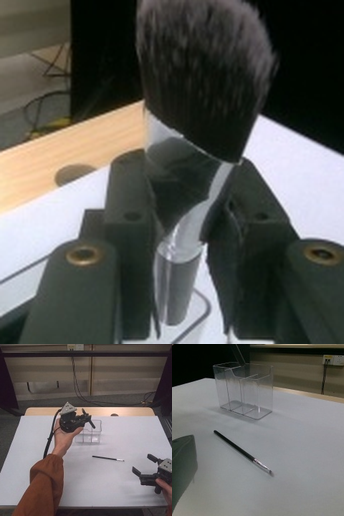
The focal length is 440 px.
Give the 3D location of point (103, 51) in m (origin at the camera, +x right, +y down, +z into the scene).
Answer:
(-0.223, -0.391, 1.388)

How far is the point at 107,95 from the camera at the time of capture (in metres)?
1.466

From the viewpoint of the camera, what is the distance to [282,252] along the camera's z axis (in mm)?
73

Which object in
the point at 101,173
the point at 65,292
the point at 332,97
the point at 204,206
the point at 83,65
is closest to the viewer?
the point at 65,292

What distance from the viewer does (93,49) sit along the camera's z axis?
1362 millimetres

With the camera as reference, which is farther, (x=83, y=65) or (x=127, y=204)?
(x=83, y=65)

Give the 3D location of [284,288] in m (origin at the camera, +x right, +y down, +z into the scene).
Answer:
(0.017, 0.018, 0.070)

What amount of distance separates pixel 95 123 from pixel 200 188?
0.455 m

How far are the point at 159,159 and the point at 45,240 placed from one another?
27.1 cm

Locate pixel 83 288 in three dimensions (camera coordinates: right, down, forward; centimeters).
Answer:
(-1.2, 1.6, 6.0)

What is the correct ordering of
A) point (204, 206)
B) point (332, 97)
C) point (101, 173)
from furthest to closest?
point (332, 97) > point (101, 173) > point (204, 206)

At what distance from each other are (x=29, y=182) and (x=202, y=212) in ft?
1.178

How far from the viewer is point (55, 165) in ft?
1.435

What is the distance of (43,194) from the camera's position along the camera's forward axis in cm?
40.2

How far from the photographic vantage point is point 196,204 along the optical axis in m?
0.080

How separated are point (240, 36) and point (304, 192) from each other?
0.399 m

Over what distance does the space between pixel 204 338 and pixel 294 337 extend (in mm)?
231

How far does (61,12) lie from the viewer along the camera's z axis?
164.8 cm

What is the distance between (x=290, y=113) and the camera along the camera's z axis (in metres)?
1.081

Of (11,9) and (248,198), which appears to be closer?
(248,198)

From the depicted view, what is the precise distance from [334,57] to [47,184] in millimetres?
753

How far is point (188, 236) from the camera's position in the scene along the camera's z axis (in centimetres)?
8.8

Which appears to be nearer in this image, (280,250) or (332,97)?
(280,250)
